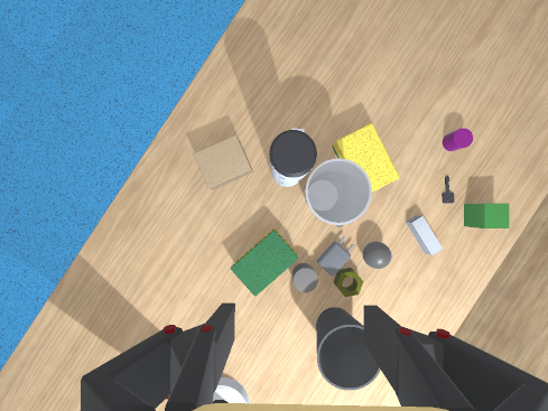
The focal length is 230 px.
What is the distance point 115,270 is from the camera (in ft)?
1.271

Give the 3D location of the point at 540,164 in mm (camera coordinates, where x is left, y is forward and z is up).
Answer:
(-452, 380, 69)

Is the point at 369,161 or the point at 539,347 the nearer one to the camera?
the point at 369,161

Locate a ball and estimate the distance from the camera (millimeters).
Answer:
(377, 254), 342 millimeters

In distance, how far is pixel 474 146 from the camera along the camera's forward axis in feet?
1.252

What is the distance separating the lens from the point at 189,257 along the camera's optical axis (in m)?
0.386

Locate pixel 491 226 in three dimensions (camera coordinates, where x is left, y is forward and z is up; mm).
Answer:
(-332, 343, -33)

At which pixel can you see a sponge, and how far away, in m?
[265, 262], 0.349 m

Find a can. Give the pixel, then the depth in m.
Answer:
(291,157), 0.251 m

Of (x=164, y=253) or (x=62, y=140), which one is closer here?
(x=164, y=253)

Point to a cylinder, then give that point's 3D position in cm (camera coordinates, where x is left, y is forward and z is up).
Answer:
[305,278], at (-4.9, 35.4, -11.3)

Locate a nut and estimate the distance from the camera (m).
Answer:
(353, 287), 0.372 m

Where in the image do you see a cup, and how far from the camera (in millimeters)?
(338,192), 374 millimeters

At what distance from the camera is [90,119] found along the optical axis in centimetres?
124.6

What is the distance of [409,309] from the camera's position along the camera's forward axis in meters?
0.382

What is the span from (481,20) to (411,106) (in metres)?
0.186

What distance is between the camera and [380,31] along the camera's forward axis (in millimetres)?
384

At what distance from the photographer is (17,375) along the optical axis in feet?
1.275

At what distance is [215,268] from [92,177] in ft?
4.084

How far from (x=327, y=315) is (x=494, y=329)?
0.520 meters

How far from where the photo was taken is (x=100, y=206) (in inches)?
49.00

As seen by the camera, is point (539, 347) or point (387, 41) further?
point (539, 347)

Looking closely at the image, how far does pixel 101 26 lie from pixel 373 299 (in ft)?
5.801
